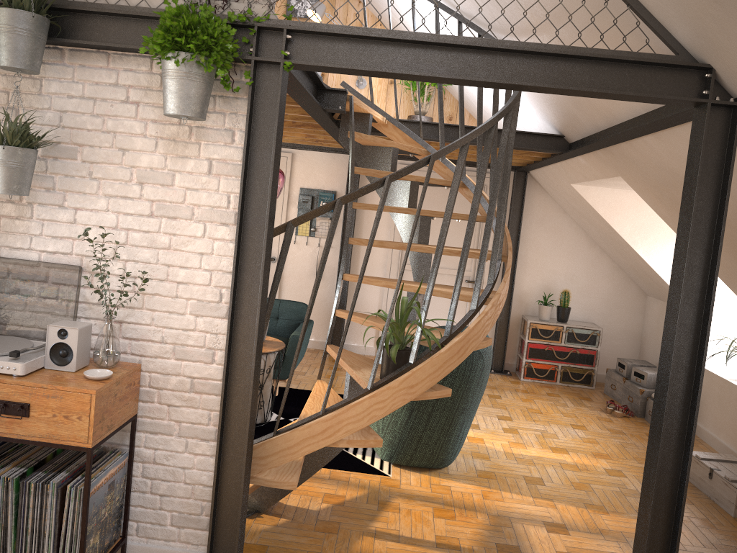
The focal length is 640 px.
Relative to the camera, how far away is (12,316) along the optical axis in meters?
2.92

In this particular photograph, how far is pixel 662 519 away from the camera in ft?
9.16

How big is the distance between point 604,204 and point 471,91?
1.71m

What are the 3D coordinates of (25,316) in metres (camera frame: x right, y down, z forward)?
(-1.57, 0.31, 2.92)

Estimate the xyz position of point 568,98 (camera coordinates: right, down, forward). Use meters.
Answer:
(1.35, -1.01, 4.29)

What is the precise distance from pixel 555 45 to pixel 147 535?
113 inches

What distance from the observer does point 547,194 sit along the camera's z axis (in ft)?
24.3

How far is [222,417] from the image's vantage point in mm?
2830

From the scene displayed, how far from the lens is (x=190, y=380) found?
2921 mm

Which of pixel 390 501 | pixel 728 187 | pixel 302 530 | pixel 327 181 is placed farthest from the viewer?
pixel 327 181

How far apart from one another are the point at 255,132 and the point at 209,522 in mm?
1801

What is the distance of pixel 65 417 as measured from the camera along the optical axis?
2486 mm

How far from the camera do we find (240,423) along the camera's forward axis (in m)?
2.88

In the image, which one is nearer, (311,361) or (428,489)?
(428,489)

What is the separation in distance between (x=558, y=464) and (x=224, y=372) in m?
3.07

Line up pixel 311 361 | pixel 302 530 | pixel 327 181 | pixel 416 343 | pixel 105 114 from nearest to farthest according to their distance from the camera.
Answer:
pixel 105 114 → pixel 416 343 → pixel 302 530 → pixel 311 361 → pixel 327 181

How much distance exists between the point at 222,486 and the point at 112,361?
0.75m

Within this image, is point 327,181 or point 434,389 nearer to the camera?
point 434,389

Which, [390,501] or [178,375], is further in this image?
[390,501]

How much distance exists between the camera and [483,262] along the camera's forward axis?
3.48 m

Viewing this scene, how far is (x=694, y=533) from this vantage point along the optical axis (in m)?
3.90

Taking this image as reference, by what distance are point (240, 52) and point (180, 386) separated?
151 centimetres

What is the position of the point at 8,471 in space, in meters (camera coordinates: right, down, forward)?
(-1.46, 0.90, 2.59)
